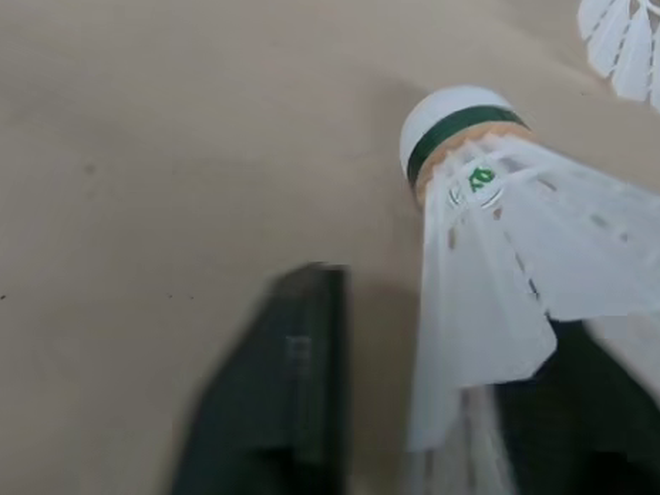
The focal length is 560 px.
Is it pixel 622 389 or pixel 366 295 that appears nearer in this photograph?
pixel 622 389

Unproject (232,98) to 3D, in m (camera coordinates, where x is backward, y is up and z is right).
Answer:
(-0.122, 0.033, -0.021)

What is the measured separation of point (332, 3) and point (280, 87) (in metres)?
0.034

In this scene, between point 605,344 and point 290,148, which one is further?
point 290,148

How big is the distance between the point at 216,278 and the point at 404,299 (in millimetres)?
34

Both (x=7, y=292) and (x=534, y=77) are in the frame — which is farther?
(x=534, y=77)

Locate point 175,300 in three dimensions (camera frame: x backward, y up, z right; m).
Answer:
(-0.096, -0.009, -0.026)

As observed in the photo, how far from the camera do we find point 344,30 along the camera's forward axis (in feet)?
0.449

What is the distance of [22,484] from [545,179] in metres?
0.093

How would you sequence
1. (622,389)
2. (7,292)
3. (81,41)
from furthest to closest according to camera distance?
1. (81,41)
2. (7,292)
3. (622,389)

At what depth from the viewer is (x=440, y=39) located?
5.38 inches

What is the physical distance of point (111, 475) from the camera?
77 mm

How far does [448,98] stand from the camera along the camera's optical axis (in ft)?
0.356

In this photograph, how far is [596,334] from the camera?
0.235 ft

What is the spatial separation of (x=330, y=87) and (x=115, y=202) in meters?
0.054

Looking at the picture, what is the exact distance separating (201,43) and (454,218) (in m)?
0.076

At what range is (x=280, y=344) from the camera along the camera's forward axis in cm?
6.8

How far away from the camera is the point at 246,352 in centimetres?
6.9

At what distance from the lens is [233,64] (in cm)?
12.6

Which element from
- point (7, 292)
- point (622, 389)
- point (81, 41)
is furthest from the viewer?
point (81, 41)

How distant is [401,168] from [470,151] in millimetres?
19

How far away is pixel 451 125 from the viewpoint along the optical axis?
0.340 ft

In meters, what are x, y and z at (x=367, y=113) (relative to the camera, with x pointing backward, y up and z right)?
(-0.123, 0.030, 0.009)
